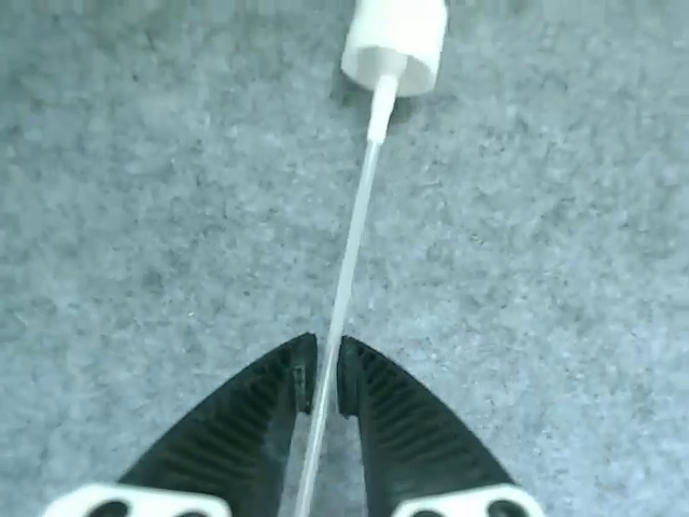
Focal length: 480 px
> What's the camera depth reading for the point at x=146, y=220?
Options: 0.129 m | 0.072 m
0.129 m
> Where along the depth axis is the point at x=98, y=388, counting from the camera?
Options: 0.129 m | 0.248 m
0.129 m
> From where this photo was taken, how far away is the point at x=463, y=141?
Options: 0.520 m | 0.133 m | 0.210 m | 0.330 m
0.133 m
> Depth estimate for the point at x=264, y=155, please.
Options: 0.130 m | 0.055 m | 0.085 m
0.130 m
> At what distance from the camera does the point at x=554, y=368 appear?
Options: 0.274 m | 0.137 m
0.137 m
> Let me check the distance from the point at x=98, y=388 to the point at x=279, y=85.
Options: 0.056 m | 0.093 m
0.093 m
